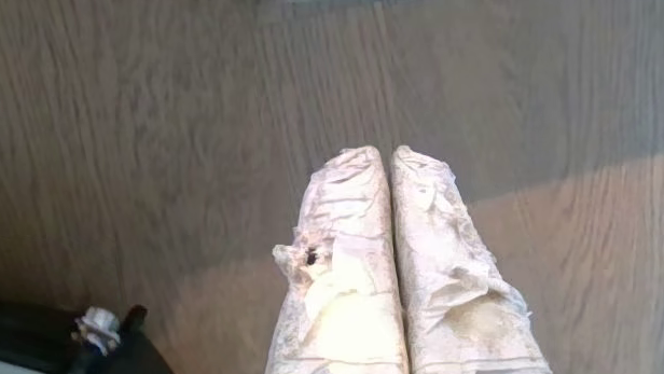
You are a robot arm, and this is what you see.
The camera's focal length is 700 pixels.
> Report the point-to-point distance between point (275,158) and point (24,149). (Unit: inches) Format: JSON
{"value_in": 9.7}
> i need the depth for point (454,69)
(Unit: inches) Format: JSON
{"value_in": 28.9}
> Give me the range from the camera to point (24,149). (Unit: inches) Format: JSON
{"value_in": 26.4}
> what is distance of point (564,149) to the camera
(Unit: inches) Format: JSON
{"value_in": 30.5}
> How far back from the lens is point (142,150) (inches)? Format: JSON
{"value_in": 27.4}
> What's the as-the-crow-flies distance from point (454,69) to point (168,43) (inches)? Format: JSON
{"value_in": 11.5}
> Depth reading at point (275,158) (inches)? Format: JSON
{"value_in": 28.6}
